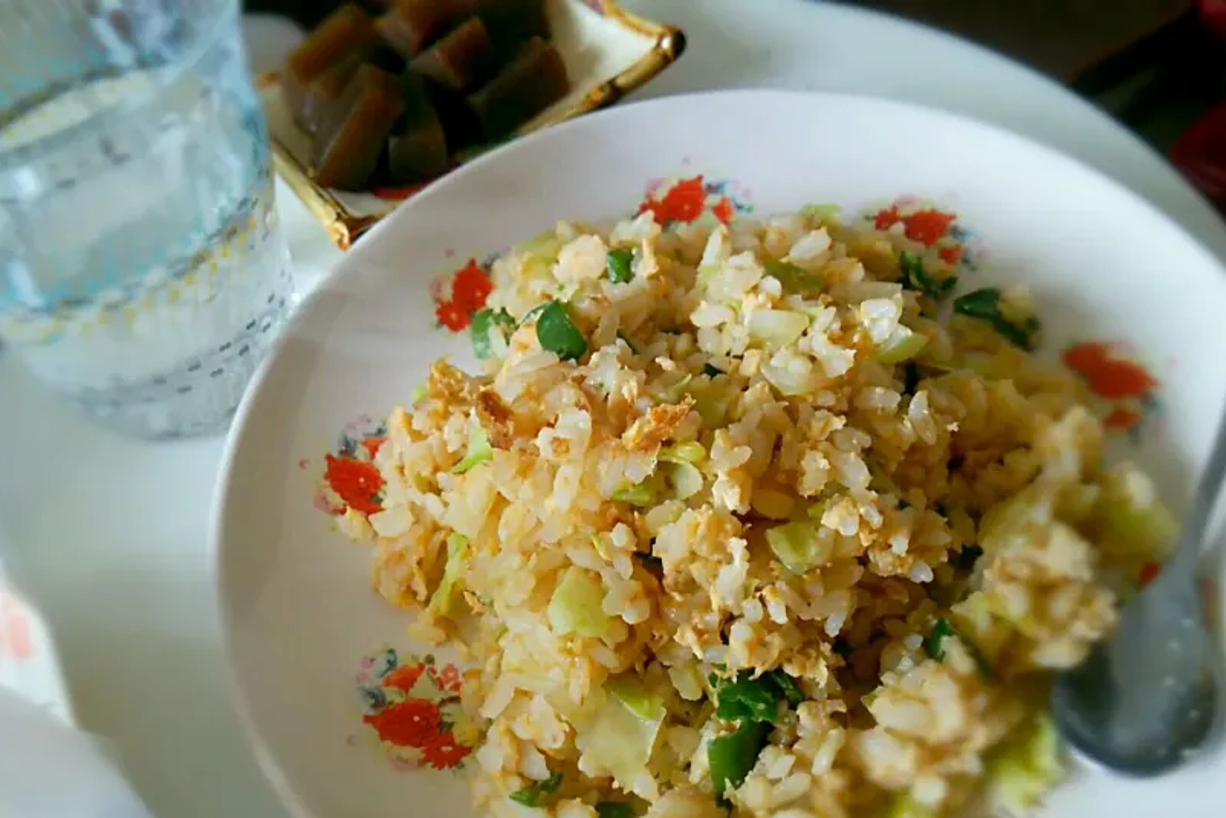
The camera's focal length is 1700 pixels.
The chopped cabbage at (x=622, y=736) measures 2 cm across.
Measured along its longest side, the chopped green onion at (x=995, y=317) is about 2 cm.
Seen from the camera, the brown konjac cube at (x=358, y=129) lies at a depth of 44 cm.
